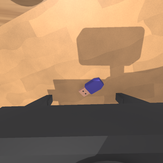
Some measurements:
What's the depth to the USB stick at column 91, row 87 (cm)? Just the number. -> 12.8
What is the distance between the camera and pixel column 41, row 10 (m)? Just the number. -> 0.095
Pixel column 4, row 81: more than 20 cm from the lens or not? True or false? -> false
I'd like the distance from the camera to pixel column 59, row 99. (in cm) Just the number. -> 15.6
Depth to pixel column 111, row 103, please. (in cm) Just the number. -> 15.4
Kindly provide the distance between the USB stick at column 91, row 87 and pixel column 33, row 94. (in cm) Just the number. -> 9.4
